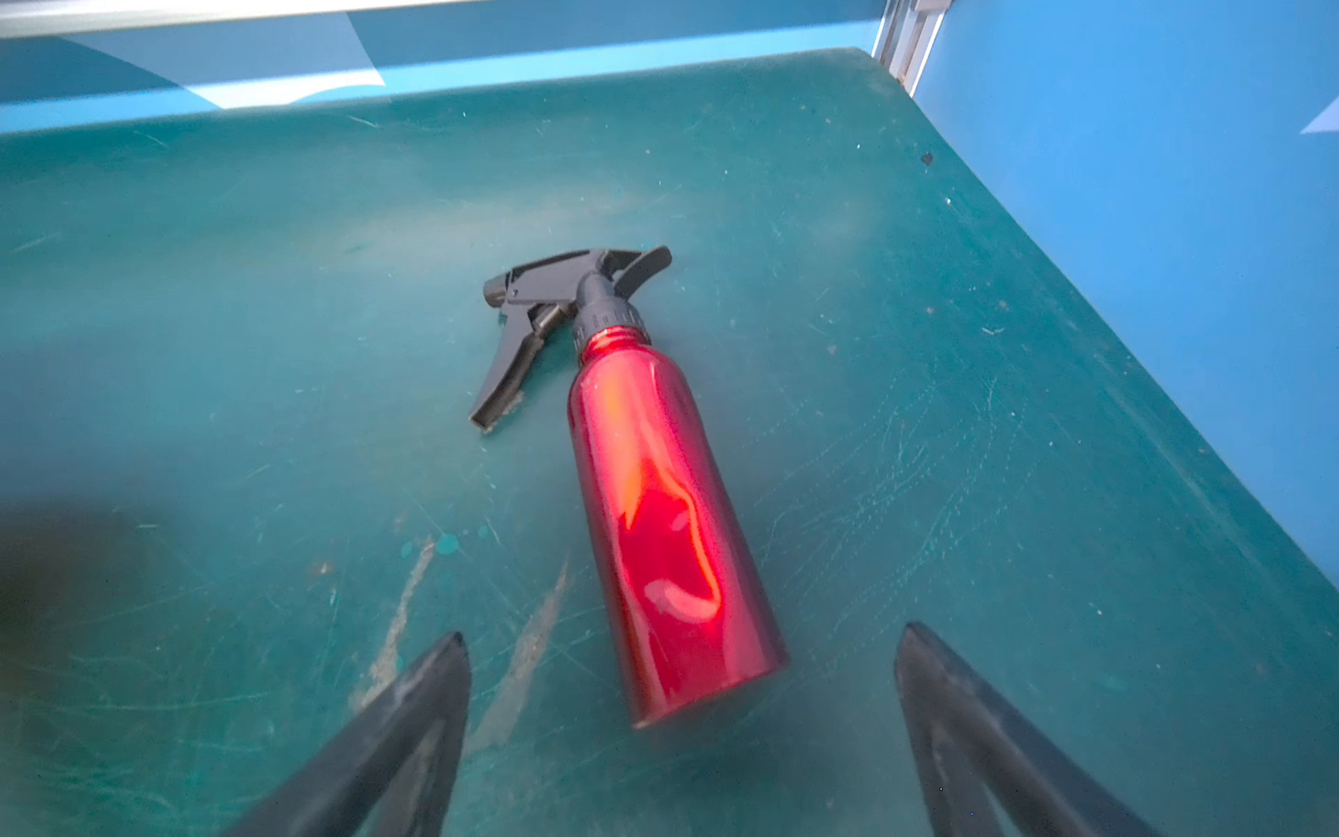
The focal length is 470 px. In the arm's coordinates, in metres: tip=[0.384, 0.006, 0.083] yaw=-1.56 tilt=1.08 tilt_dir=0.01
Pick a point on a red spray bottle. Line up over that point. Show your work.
Red spray bottle: pixel (685, 600)
Where the gripper would land: (663, 683)
Error right in the picture ≈ 0.006 m
Error up in the picture ≈ 0.019 m
Picture right, in the arm's axes = (cos(yaw), sin(yaw)) = (cos(-1.56), sin(-1.56)) = (0.011, -1.000)
Picture up, in the arm's axes = (-sin(yaw), cos(yaw)) = (1.000, 0.011)
Move = error right · picture right + error up · picture up = 0.006 · (0.011, -1.000) + 0.019 · (1.000, 0.011) = (0.019, -0.006) m
New position = tip + move = (0.384, 0.006) + (0.019, -0.006) = (0.403, 0.000) m
Length of the move = √(0.019² + (-0.006)²) = 0.01992 m
Lined up to begin with (within 0.02 m)? 0.01992 < 0.02, so yes
